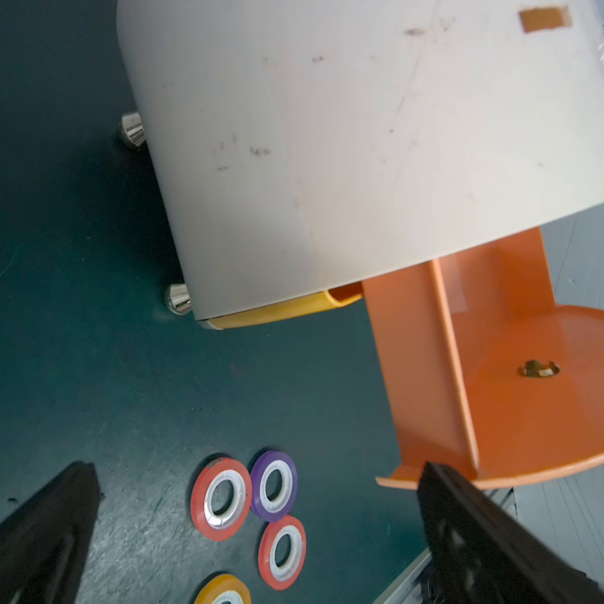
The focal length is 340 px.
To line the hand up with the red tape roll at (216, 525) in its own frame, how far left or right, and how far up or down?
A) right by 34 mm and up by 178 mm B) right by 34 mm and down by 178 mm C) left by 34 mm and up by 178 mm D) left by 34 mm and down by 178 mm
D)
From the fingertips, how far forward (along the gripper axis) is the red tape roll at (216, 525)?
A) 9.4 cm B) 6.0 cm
A)
